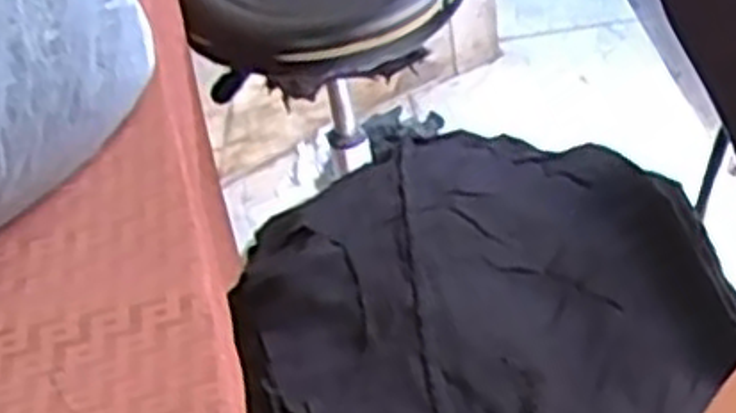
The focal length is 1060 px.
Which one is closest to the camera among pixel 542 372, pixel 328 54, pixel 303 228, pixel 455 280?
pixel 542 372

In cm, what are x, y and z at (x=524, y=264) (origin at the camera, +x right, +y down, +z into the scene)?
(11.0, 4.1, 73.3)

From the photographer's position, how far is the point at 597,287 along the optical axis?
70.6cm

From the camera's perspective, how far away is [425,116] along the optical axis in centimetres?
170.5

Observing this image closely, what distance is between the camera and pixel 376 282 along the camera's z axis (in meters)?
0.746

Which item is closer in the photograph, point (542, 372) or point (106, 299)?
point (106, 299)

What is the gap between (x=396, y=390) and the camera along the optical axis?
0.671m

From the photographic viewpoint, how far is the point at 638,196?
2.507ft

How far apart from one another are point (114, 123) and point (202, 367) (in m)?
0.213

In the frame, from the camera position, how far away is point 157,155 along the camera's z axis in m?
0.685

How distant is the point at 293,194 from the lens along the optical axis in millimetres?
1618

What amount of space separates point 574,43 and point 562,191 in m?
1.083

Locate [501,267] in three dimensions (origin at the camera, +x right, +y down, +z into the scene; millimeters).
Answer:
(93, 43, 732)

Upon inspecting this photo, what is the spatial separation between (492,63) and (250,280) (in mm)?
1058

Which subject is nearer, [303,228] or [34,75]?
[34,75]

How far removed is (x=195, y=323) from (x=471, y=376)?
0.605 ft

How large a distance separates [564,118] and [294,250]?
1100mm

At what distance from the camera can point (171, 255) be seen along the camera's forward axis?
2.016 feet

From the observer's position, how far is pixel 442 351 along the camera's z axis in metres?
0.681

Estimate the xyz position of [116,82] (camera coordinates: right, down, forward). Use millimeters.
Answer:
(-158, -78, 695)

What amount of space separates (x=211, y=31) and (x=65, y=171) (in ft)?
1.418

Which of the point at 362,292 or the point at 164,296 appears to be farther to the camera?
the point at 362,292

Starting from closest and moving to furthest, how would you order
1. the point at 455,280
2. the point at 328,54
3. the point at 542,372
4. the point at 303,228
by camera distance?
the point at 542,372 < the point at 455,280 < the point at 303,228 < the point at 328,54
